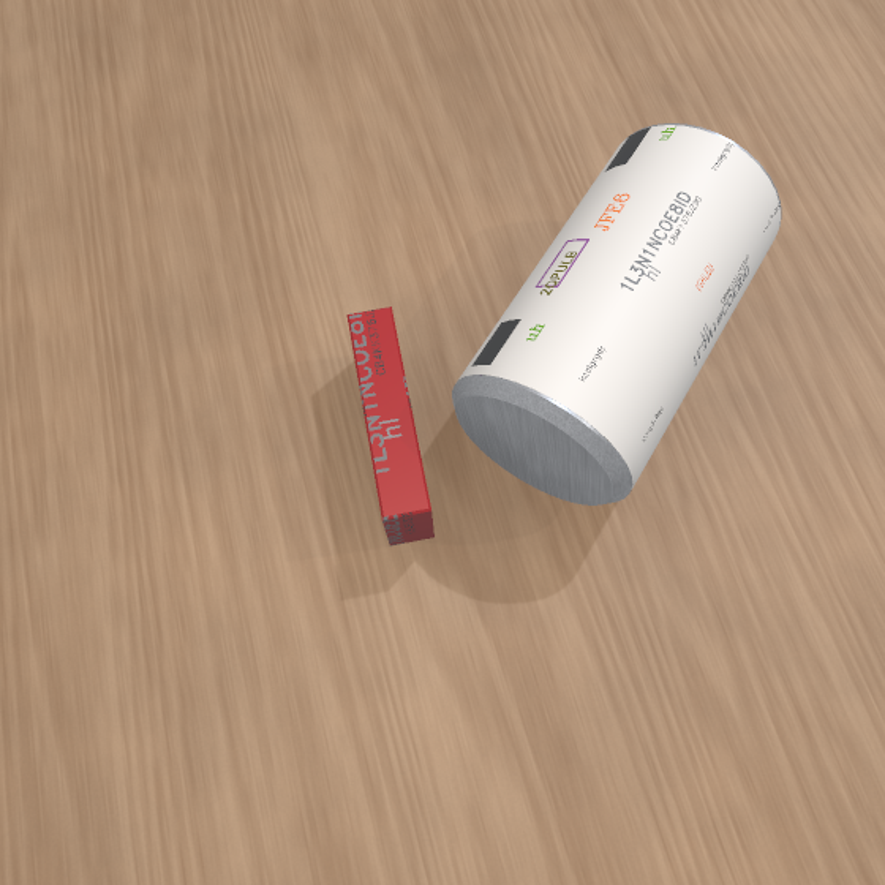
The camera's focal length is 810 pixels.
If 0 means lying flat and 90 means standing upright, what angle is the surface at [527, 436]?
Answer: 90 deg
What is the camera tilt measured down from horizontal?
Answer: 68 deg
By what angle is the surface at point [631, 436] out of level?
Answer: 50 deg
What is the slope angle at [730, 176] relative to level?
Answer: 19 deg
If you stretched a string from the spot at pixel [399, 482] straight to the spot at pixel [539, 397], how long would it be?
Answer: 2 in
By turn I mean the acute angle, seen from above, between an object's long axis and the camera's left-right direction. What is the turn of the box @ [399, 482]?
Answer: 79 deg
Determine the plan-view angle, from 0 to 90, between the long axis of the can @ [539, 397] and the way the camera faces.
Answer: 35 deg
